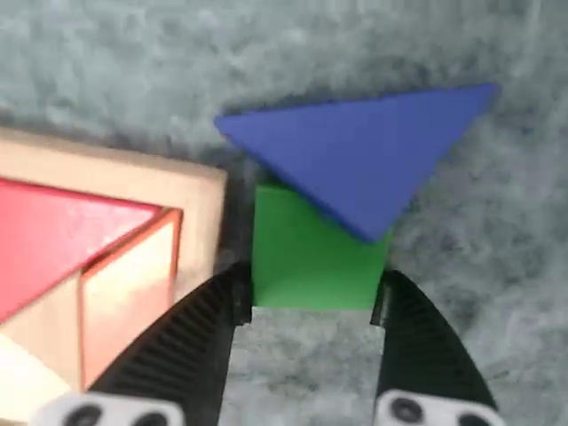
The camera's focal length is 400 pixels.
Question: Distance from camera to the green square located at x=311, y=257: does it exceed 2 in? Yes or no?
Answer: yes

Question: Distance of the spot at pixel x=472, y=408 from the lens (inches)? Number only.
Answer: 2.9

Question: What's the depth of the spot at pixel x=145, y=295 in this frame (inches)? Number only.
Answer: 4.6

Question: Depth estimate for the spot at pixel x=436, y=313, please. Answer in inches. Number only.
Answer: 3.9

